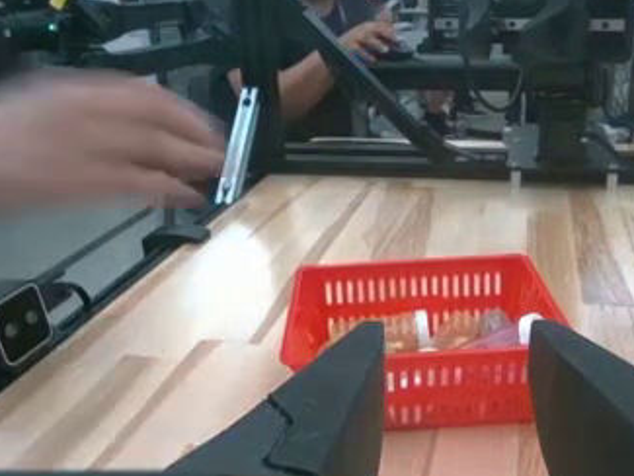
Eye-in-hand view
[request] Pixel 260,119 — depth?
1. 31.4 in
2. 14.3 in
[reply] 1. 31.4 in
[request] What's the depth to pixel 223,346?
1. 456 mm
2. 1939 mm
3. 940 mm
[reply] 1. 456 mm
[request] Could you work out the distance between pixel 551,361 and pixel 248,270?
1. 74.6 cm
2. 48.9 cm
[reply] 2. 48.9 cm
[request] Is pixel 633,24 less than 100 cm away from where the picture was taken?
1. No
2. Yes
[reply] 2. Yes
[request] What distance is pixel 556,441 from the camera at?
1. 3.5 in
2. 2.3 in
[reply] 1. 3.5 in
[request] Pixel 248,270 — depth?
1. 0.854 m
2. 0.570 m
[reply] 2. 0.570 m
